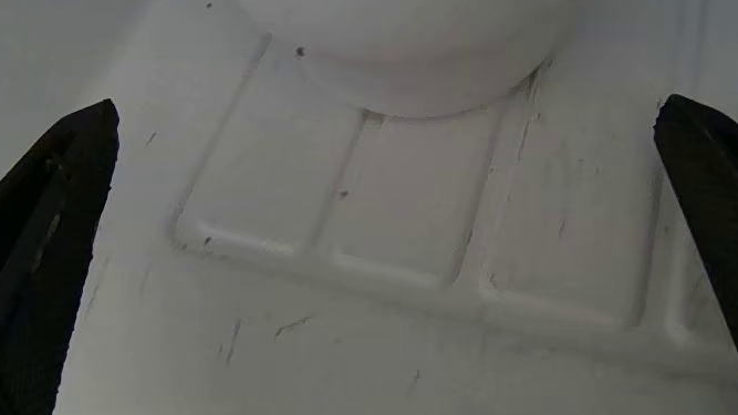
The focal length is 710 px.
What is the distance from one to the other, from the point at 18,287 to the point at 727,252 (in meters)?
0.091

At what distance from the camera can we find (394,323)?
0.450 feet

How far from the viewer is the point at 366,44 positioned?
0.125 meters

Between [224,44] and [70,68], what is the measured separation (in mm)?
39

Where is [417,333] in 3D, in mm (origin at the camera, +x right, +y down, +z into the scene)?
(9, 23, 135)

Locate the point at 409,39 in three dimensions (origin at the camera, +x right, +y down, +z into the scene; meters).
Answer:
(0.007, -0.029, 0.123)

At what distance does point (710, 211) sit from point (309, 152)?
0.086 m

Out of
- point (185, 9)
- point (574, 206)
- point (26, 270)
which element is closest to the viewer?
point (26, 270)

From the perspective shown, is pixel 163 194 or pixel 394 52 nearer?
pixel 394 52

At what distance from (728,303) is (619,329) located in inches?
1.11

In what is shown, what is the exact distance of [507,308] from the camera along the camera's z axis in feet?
0.438

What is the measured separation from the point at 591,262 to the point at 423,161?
41 mm

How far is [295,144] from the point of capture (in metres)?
0.164

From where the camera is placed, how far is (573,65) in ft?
0.509

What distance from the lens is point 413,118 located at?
16.0cm

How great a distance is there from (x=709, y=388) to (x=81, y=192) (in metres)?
0.102

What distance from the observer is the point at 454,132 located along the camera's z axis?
155 mm

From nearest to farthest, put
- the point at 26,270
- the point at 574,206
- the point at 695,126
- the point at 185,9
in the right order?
the point at 26,270 < the point at 695,126 < the point at 574,206 < the point at 185,9

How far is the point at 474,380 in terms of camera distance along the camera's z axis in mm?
129

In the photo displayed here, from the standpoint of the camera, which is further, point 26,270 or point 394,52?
point 394,52

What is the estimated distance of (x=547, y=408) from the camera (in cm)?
12.3

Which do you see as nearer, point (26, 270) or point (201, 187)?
point (26, 270)

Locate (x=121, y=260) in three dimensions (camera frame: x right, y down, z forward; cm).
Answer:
(-5.6, 1.2, 15.9)
